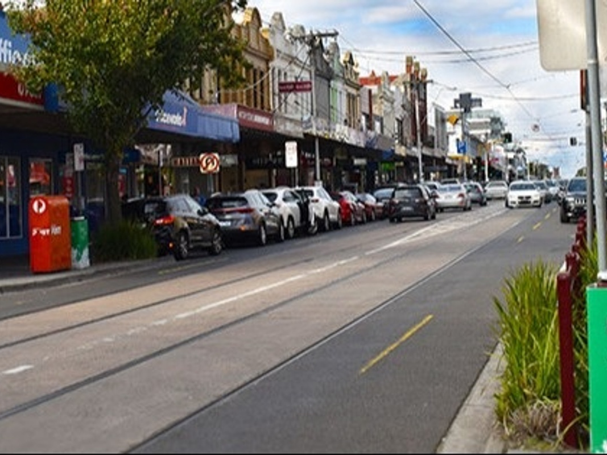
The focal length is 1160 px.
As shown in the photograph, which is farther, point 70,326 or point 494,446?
point 70,326

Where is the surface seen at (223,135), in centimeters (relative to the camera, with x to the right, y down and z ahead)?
(-275, -317, 3988)

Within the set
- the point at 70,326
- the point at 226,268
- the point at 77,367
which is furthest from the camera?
the point at 226,268

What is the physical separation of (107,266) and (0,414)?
58.4 ft

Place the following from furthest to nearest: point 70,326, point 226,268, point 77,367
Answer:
point 226,268 → point 70,326 → point 77,367

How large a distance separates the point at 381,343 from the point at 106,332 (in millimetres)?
3550

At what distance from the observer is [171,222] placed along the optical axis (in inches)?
1161

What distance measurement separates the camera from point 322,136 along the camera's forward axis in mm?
55904

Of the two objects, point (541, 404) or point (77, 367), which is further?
point (77, 367)

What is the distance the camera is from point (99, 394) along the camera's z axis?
9700 mm

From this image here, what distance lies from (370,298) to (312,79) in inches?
1920

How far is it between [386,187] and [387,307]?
4682cm

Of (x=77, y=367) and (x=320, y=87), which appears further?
(x=320, y=87)

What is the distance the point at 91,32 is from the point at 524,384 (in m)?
19.3

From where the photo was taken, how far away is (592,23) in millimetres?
8229

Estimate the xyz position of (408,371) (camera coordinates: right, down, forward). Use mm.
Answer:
(977, 1339, 10732)

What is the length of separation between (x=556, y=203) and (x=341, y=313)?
60.8m

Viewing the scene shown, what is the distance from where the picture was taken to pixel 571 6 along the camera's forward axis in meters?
8.50

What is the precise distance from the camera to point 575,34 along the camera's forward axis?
854 centimetres

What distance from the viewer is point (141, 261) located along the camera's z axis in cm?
2790

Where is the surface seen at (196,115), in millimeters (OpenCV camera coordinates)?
(-3379, -3550, 36541)

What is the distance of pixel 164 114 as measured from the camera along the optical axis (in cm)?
3264

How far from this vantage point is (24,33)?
2782 centimetres
